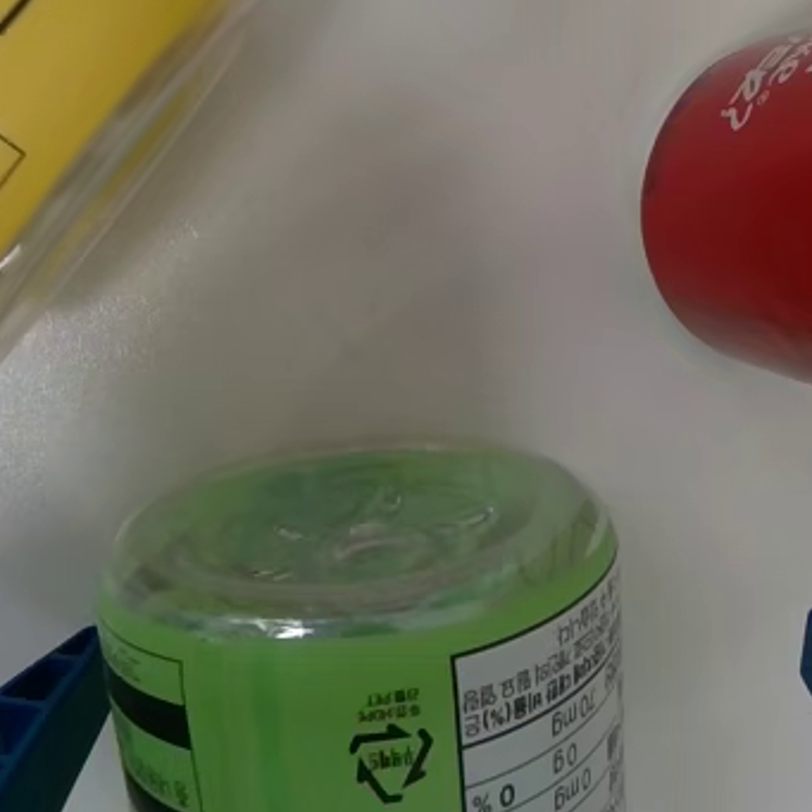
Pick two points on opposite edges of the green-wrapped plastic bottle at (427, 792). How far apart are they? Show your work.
Real span ≈ 5.7 cm
Endpoints: (131, 800), (621, 787)
Span in pixels = √((621 − 131)² + (800 − 787)²) = 490 px
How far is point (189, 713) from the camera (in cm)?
9.2
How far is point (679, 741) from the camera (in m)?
0.177
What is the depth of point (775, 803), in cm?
18.6
